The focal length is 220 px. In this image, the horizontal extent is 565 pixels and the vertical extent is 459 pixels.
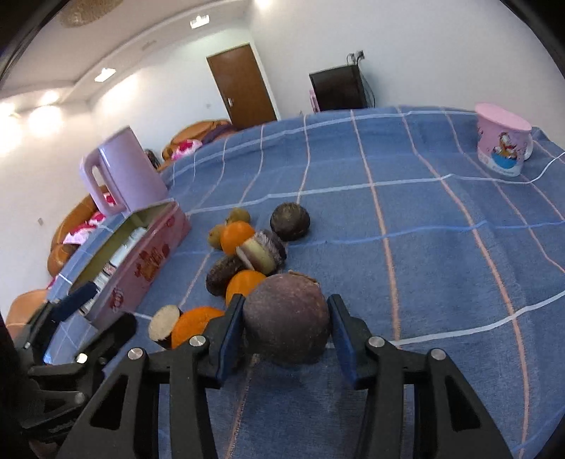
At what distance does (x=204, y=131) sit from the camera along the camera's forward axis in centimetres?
320.9

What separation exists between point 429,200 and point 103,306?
35.4 centimetres

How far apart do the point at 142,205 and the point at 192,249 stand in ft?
0.998

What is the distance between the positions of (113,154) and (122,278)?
0.341 m

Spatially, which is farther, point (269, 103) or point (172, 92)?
point (269, 103)

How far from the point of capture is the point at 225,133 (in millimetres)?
3083

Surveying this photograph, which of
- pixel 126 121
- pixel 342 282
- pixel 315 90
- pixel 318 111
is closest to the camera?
pixel 342 282

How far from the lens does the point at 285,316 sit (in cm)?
9.1

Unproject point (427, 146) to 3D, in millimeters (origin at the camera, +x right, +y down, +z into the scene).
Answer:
(230, -156, 268)

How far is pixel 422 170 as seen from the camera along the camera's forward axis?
23.0 centimetres

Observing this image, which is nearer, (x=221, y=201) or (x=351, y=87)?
(x=221, y=201)

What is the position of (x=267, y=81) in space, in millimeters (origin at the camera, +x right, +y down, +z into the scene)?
(-341, -3170, 3382)

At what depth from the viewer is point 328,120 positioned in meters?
0.336

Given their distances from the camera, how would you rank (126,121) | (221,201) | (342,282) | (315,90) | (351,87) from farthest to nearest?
(126,121) → (315,90) → (351,87) → (221,201) → (342,282)

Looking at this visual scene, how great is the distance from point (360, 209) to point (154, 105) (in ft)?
14.945

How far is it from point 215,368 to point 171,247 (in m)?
0.232

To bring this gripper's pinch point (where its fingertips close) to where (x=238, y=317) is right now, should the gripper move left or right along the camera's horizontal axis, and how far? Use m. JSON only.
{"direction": "left", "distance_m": 0.023}

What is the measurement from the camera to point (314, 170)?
1.004ft

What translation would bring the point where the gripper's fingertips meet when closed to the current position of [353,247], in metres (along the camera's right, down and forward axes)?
(0.055, -0.033, 0.044)

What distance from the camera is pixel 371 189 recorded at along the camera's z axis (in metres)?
0.228

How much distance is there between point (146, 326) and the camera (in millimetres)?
172

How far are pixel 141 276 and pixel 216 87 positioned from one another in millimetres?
4373

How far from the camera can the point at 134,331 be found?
0.108m

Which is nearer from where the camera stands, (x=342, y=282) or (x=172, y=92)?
(x=342, y=282)

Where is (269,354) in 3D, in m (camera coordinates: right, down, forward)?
(-0.007, 0.053, 0.093)

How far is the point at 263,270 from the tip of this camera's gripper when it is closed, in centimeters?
4.5

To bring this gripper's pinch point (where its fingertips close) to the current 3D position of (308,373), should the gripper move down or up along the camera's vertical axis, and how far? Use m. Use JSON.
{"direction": "down", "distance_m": 0.040}
